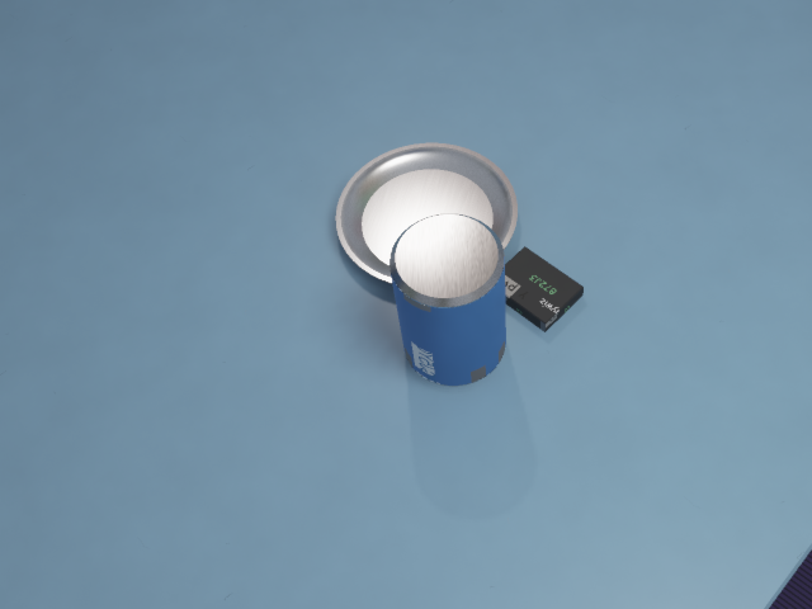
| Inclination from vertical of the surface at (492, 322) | 0 deg |
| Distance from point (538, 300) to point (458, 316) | 11.7 centimeters |
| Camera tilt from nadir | 34 deg |
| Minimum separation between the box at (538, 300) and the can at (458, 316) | 1.3 centimeters |
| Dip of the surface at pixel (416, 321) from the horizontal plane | 90 deg |
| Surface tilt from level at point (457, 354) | 90 deg |
